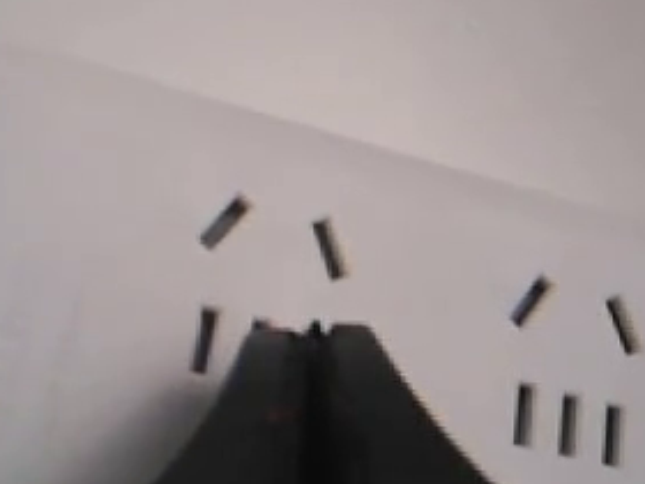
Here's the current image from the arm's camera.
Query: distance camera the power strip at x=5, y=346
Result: About 120mm from the camera.
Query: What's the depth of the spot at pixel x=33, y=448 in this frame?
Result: It's about 119mm away.
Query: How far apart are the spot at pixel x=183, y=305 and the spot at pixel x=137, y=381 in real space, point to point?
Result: About 10mm, straight-line.
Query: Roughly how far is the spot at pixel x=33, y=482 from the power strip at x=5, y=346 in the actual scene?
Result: Around 14mm.
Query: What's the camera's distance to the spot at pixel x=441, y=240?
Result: Close to 141mm.
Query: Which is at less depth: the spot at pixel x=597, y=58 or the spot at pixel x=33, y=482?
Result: The spot at pixel x=33, y=482 is closer to the camera.
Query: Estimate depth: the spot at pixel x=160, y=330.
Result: 126mm.
